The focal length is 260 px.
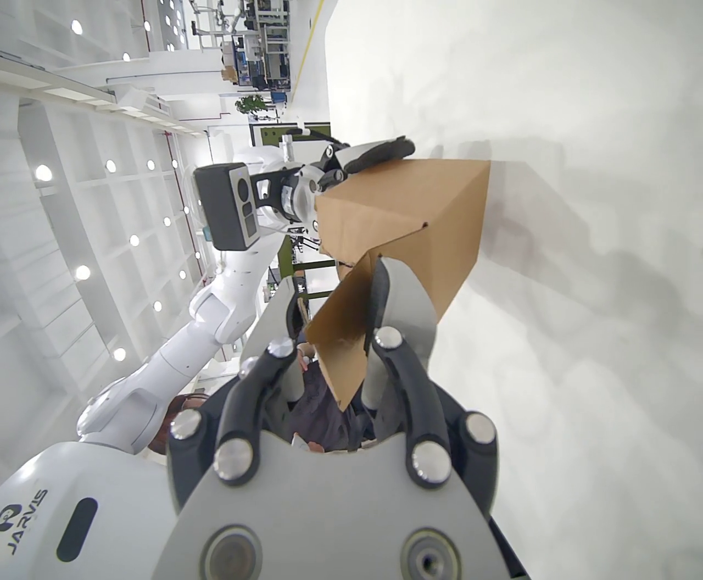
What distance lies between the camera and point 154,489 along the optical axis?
0.33 metres

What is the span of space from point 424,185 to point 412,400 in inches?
5.34

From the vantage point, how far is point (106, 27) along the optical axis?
161.75 inches

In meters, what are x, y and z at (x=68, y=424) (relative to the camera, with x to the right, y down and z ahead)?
(-3.988, 2.145, 3.393)

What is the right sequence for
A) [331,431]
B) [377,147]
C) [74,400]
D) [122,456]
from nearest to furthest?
[377,147] → [122,456] → [331,431] → [74,400]

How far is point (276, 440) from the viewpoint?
0.06 metres

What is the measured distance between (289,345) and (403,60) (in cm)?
32.5

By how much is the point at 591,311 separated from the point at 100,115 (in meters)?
7.11

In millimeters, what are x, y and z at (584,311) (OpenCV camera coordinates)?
(133, 19, 136)

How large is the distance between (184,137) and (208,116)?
3.288 feet

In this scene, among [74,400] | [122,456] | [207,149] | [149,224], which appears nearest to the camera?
[122,456]

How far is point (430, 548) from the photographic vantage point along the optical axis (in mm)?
44

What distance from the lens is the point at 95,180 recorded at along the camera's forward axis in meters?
4.33

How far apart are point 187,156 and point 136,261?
10.353 feet

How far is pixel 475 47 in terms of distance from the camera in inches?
7.00

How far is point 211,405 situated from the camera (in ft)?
0.25

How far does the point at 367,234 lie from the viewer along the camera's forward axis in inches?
6.46

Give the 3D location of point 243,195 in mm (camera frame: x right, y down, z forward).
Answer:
(-99, -79, 253)

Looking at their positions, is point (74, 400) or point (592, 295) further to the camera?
point (74, 400)

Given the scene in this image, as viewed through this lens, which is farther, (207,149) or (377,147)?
(207,149)

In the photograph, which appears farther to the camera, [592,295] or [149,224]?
[149,224]

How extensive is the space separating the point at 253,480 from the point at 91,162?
648.9cm

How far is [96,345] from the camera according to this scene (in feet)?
13.45
